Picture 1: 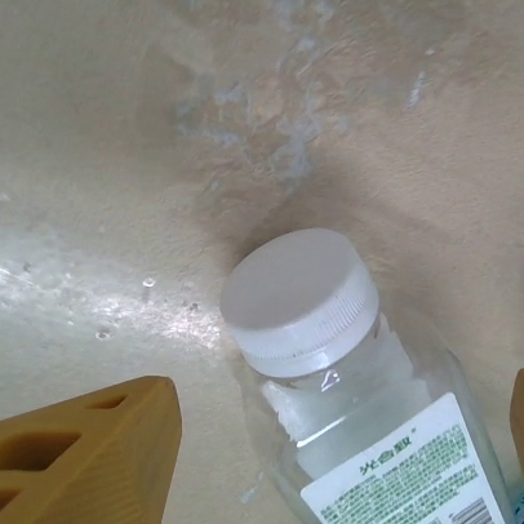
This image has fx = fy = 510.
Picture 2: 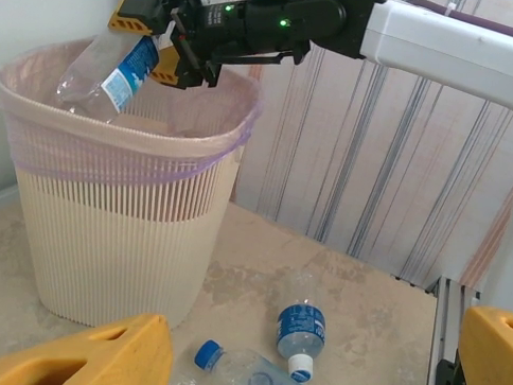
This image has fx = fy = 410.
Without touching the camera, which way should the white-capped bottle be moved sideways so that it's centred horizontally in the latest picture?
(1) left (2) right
(2)
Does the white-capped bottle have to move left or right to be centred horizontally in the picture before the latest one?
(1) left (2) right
(1)
